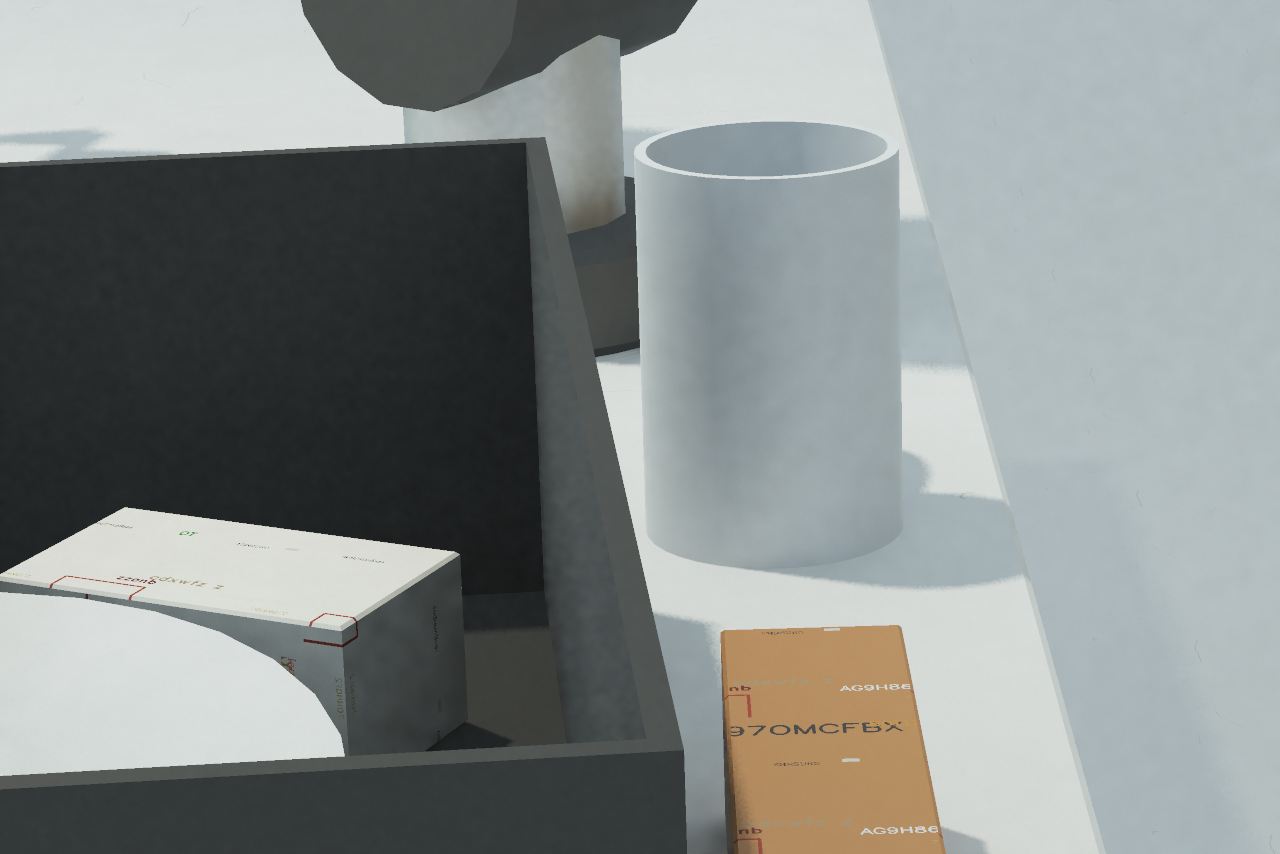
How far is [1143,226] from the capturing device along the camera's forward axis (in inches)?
148.81

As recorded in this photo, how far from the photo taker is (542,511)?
921mm

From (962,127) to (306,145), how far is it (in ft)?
9.342

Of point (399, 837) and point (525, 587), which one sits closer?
point (399, 837)

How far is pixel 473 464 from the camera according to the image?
92.7 cm

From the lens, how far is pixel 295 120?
149.3 cm

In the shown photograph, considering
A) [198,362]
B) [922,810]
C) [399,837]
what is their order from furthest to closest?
[198,362] → [922,810] → [399,837]

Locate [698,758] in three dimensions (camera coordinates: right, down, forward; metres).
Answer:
(0.013, 0.075, 0.837)

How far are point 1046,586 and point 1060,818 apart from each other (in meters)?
1.972

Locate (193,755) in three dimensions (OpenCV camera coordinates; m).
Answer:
(-0.091, 0.067, 0.753)

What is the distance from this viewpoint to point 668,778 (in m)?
0.528

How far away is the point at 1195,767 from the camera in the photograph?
2418mm

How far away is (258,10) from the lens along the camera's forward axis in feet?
5.657

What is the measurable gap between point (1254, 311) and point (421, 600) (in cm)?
271.2

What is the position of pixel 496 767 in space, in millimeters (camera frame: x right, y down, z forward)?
(-21, 49, 526)

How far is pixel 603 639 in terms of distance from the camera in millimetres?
643

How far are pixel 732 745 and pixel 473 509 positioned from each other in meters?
0.216

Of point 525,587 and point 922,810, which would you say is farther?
point 525,587

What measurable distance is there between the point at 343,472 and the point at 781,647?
18.3cm

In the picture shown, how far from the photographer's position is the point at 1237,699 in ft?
8.300

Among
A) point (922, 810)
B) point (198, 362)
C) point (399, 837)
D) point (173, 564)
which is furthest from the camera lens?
point (198, 362)
